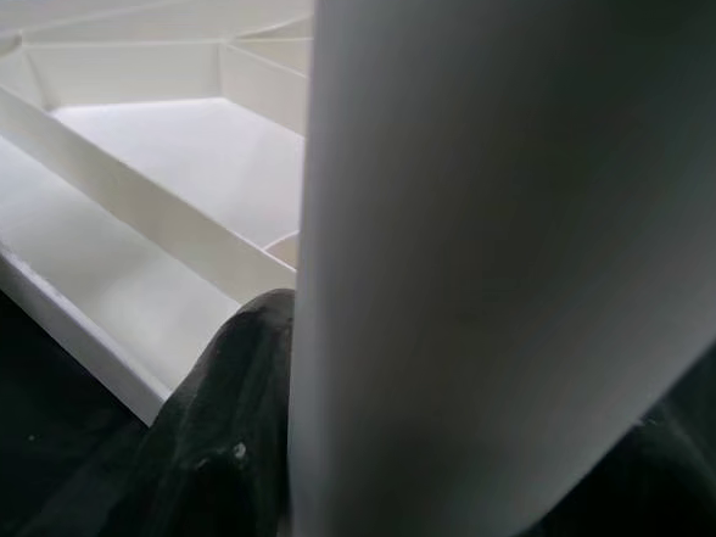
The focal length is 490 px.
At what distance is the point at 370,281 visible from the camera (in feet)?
0.175

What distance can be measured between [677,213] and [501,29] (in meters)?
0.025

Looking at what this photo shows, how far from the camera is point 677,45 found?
1.48 inches

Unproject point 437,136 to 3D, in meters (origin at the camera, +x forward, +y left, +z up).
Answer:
(0.044, -0.007, 0.012)

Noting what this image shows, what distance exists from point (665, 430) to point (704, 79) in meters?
0.044

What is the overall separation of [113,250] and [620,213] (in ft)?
0.598

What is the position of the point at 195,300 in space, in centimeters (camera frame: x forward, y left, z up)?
(17.0, 5.7, -1.1)

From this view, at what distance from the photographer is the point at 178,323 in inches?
6.41

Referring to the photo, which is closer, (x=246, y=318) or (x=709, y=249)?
(x=709, y=249)

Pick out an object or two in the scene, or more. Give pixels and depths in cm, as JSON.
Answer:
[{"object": "leg", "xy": [486, 249], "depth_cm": 4.8}]

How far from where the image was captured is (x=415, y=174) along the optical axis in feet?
0.150

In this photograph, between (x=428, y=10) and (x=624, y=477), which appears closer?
(x=428, y=10)

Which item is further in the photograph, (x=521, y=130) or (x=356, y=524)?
(x=356, y=524)

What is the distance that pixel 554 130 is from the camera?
1.64 inches

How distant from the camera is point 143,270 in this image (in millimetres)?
178

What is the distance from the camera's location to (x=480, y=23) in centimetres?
3.9

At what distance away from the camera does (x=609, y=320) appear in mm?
55

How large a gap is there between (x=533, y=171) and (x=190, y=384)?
0.049 meters
